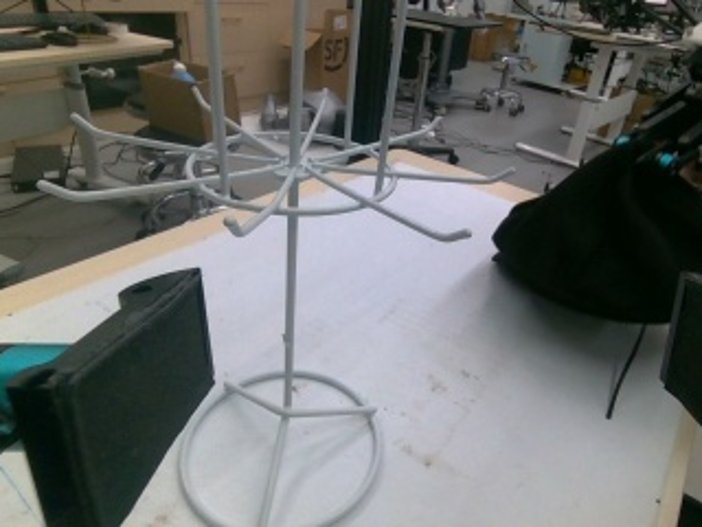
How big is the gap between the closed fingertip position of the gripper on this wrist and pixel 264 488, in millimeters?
254

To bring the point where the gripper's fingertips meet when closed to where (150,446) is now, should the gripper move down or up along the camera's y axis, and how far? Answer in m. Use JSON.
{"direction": "down", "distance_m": 0.019}

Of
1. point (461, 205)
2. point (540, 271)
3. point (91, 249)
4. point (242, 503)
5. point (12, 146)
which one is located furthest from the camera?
point (12, 146)

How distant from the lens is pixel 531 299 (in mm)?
512

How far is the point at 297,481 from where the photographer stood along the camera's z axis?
31.7cm

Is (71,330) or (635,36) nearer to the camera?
(71,330)

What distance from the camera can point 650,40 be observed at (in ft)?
6.45

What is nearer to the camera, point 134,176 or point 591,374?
point 591,374

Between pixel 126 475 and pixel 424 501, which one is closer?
pixel 126 475

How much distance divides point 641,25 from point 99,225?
232.0cm

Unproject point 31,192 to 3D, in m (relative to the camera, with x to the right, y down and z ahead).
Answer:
(-1.304, -0.293, 2.052)

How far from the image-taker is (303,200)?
689 millimetres

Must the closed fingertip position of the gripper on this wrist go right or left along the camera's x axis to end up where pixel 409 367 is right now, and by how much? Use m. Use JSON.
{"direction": "right", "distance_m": 0.033}

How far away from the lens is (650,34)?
195.0 cm

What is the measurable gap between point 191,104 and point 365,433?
130.5 centimetres

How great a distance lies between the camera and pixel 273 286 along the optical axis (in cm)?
50.4

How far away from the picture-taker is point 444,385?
397 millimetres

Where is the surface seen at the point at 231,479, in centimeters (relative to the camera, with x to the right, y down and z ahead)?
(-7.7, 14.1, 31.6)

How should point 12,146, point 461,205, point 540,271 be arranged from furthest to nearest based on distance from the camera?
point 12,146 > point 461,205 > point 540,271

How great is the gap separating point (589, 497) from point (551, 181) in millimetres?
2603

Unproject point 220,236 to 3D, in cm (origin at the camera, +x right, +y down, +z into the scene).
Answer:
(-15.5, -3.3, 58.5)

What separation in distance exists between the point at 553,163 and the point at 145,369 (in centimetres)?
317.5

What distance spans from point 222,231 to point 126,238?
4.503 feet

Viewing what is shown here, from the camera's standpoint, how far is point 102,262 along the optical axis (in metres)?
0.52

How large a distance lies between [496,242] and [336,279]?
18.1 centimetres

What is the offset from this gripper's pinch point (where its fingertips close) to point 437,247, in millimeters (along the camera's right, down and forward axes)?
(92, -28, 484)

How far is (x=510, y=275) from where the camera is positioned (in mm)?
550
